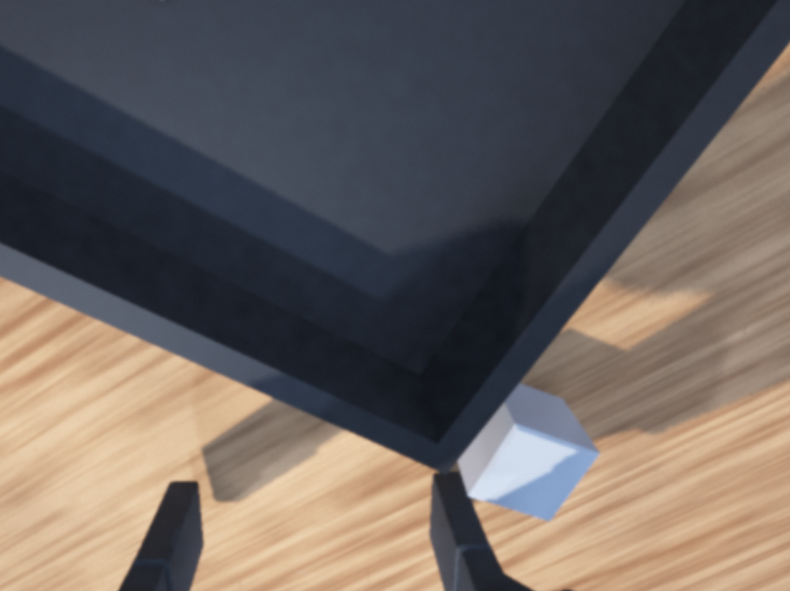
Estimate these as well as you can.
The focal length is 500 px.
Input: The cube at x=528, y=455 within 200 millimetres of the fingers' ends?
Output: Yes.
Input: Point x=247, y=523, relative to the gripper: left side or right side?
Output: I'd say left.
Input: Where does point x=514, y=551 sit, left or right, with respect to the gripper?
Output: Right, no doubt.
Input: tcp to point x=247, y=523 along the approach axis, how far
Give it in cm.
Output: 1.2 centimetres.
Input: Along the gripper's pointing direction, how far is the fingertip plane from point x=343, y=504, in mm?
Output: That'd be 9 millimetres.
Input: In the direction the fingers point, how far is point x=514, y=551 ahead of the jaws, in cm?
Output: 1.0 centimetres forward.
